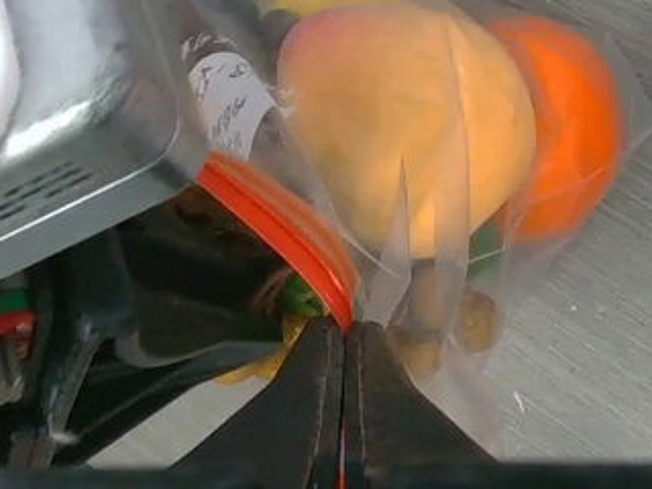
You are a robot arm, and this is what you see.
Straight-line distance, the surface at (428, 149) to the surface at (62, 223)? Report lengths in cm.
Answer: Approximately 17.4cm.
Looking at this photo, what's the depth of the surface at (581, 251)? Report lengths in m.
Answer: Roughly 0.353m.
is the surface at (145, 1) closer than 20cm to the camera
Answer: yes
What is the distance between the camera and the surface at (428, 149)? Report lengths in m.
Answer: That's 0.262m.
